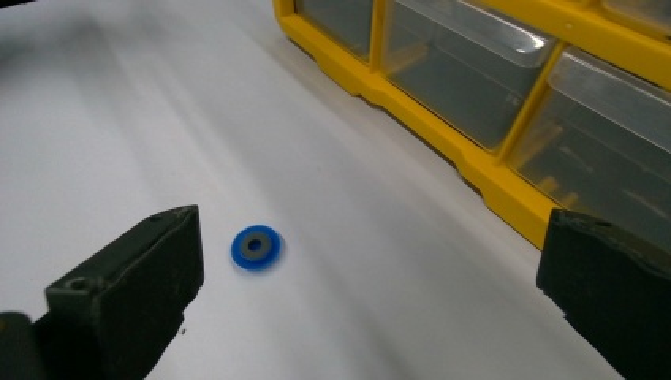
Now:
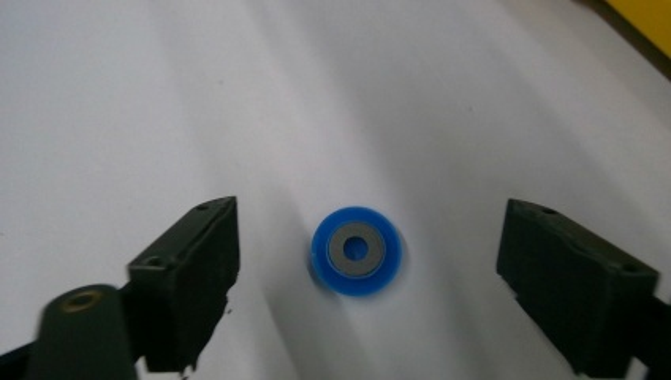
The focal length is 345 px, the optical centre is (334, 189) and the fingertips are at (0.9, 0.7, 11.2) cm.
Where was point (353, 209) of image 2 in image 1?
[254, 226]
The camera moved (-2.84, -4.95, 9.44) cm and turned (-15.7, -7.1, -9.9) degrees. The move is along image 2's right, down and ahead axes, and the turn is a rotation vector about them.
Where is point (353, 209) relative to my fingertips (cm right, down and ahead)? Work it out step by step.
In image 1: (254, 226)
Lens distortion: small
With the camera's turn undone = (254, 226) rotated by (15.7, 7.1, 9.9) degrees = (300, 121)
Shift in y = 121 − 209 = -88 px
Pixels from centre = 121 − 189 = -68 px
Depth = (focal length × move down − pixels from centre × move ahead) / shift = (345 × (-4.95) − (-68) × 9.44) / (-88) = (-1707.75 − (-641.92)) / (-88) = -1065.83 / (-88) = 12.1 cm
Right of the camera = (x − centre x) × depth / focal length = (353 − 334) × 12.1 / 345 = 0.7 cm
Down from the camera = (y − centre y) × depth / focal length = (209 − 189) × 12.1 / 345 = 0.7 cm
Offset = (right, down, depth) − fingertips = (0.7, 0.7, 12.1) − (0.9, 0.7, 11.2) = (-0.2, 0.0, 0.9) cm
Between the fingers? maybe
